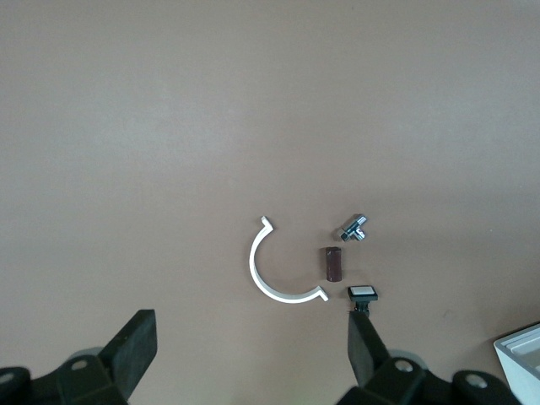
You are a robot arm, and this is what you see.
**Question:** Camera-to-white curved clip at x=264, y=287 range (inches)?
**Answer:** approximately 24.7 in

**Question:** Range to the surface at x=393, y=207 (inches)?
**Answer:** approximately 24.3 in

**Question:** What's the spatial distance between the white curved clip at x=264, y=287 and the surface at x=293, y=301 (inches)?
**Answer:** approximately 2.4 in

